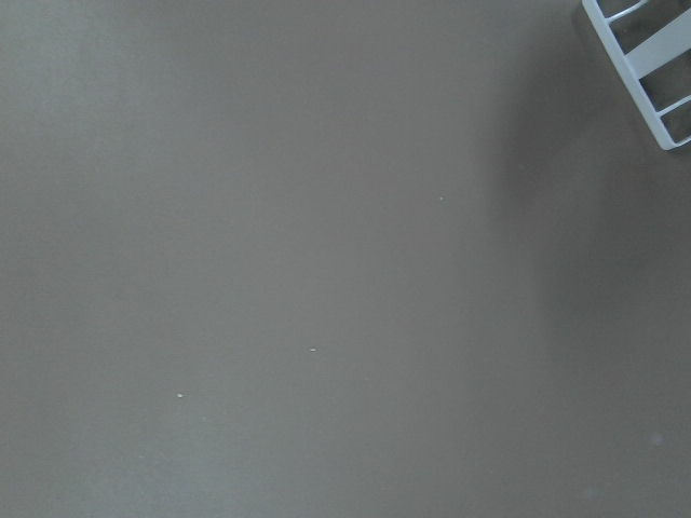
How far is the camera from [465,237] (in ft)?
1.207

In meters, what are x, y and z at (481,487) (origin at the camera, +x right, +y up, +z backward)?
(0.099, -0.166, -0.369)

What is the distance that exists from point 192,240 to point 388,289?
0.497 ft

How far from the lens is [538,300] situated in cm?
36.6

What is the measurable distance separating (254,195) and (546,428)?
0.904 ft

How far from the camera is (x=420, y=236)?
370 mm

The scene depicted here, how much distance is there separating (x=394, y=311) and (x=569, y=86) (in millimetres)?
206

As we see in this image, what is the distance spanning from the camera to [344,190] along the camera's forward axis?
372 mm

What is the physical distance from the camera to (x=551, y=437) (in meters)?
0.366

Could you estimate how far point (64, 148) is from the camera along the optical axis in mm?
383

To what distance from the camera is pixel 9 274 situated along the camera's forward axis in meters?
0.387

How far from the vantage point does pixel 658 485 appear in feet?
1.189

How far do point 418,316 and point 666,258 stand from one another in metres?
0.183

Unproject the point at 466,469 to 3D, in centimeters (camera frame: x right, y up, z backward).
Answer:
(8.9, -15.3, -37.0)

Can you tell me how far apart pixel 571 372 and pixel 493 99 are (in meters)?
0.207

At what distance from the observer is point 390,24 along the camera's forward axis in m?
0.369

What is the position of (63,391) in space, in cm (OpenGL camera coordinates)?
(-21.8, -10.0, -38.6)

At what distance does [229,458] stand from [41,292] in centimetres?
19.2

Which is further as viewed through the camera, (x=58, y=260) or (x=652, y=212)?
(x=58, y=260)
